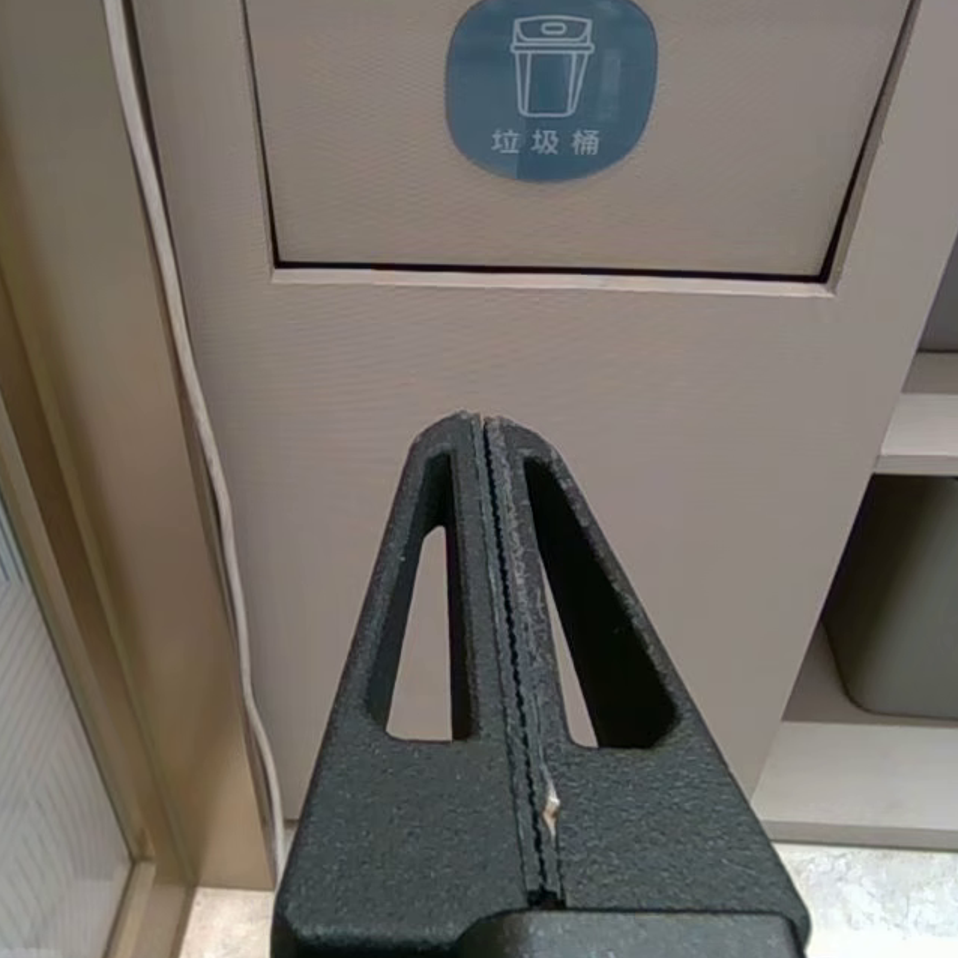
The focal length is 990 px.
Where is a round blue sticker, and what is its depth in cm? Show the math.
Location: (551, 45)
Edge pixels: (446, 79), (655, 79)
Span in the image = 655 - 446 = 209 px
Actual span ≈ 10.0 cm
Depth = focal length * actual span / span in the image = 990 * 10.0 / 209 = 47.4 cm
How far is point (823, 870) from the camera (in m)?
0.870
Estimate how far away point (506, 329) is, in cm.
55.1
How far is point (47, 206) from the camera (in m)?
0.465
